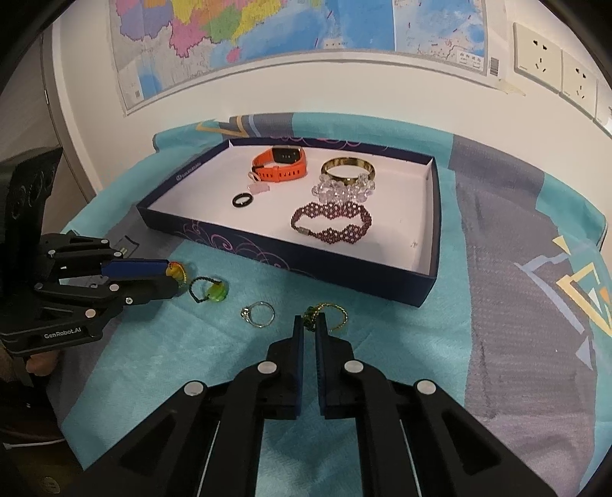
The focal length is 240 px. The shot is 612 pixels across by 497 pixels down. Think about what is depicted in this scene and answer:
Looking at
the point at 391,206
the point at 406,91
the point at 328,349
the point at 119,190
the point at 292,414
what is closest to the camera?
the point at 292,414

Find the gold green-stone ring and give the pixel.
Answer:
(325,316)

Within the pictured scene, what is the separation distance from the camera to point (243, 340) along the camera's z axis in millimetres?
138

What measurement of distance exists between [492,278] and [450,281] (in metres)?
0.042

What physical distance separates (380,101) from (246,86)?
24.3 centimetres

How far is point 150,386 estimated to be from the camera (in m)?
0.116

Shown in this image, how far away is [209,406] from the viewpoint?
0.063 metres

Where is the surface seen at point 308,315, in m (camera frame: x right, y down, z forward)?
(0.001, 0.030, 0.135)

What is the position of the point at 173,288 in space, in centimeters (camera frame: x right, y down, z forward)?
(-9.7, 1.7, 15.0)

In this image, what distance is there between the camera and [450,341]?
120 millimetres

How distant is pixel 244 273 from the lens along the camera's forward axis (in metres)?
0.173

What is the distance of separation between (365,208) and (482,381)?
0.571 feet

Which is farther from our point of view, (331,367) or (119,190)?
(119,190)

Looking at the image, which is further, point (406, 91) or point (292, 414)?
point (406, 91)

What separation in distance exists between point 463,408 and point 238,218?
22.2 cm

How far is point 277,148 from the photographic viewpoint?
0.274 m

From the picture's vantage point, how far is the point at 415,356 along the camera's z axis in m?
0.119

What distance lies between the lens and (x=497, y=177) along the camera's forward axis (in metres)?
0.245
